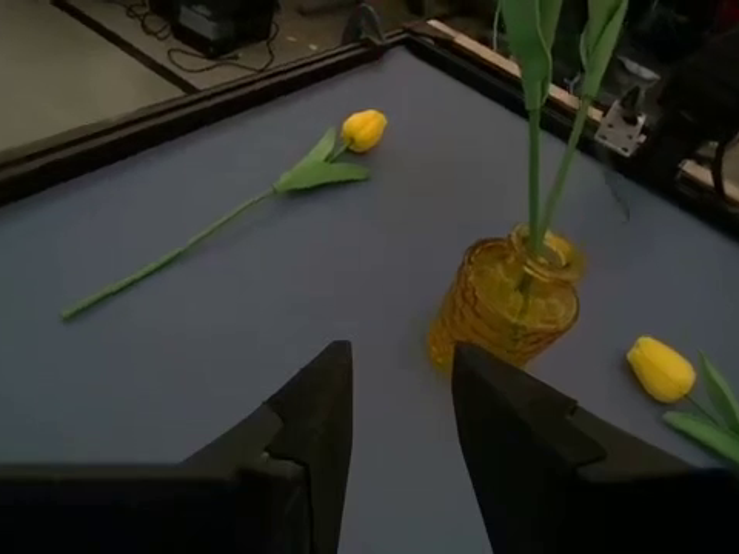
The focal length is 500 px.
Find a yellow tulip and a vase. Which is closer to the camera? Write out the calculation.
Yellow tulip: pixel (664, 371), depth ≈ 35.7 cm
Vase: pixel (510, 299), depth ≈ 27.6 cm
Depths: 27.6 < 35.7
Closer: vase
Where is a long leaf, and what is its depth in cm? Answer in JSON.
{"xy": [716, 439], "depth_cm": 34.6}
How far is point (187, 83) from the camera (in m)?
2.134
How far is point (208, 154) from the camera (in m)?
0.411
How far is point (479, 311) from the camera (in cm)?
28.2
